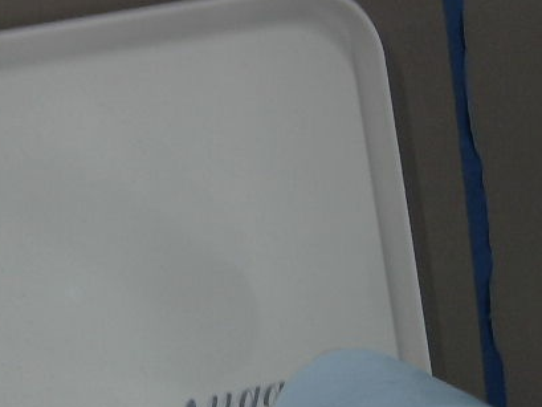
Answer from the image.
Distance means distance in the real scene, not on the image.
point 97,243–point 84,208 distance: 1.6 cm
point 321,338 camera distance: 28.7 cm
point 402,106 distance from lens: 28.8 cm
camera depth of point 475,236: 29.6 cm
